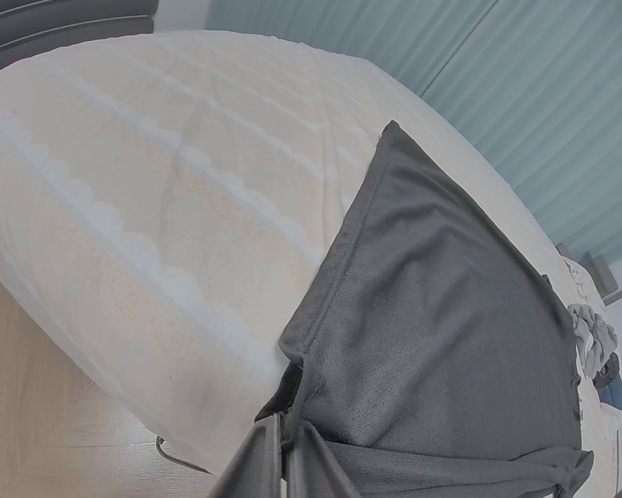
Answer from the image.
depth to the surface at (106, 198):
0.114 meters
the surface at (220, 85) minus the surface at (218, 228) depth:
0.113 meters
larger camera distance the surface at (351, 302) or the surface at (485, 137):
the surface at (485, 137)
the surface at (218, 228) to the surface at (485, 137) dist:
1.735 meters
range to the surface at (78, 215):
0.103 meters
sensor-to-surface at (380, 361) distance:
0.137 meters
straight-line distance the surface at (106, 198) to the surface at (380, 361):
0.184 meters
